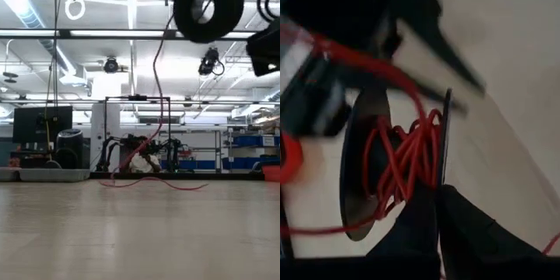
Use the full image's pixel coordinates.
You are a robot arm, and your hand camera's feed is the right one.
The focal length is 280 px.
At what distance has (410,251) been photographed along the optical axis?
0.058 metres

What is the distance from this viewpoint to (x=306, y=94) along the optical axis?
189mm

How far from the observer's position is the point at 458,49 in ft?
1.208

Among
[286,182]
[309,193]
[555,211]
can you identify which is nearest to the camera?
[555,211]

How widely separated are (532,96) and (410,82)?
0.170m

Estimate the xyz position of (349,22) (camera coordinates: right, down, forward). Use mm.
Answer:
(-45, -75, 183)

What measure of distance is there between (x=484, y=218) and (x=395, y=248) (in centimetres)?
2.8

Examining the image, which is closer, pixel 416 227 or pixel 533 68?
pixel 416 227

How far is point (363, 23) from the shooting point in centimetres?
18.3

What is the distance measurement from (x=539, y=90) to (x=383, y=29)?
0.184 metres

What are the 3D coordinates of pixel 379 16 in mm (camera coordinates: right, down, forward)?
(-26, -80, 184)

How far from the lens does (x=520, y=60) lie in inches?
12.33

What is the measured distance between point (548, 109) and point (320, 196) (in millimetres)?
405

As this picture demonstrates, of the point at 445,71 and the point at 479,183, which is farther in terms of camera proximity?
the point at 445,71

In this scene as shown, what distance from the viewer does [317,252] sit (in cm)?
49.4

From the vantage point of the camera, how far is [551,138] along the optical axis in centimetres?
28.2

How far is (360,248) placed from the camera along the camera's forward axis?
1.402ft
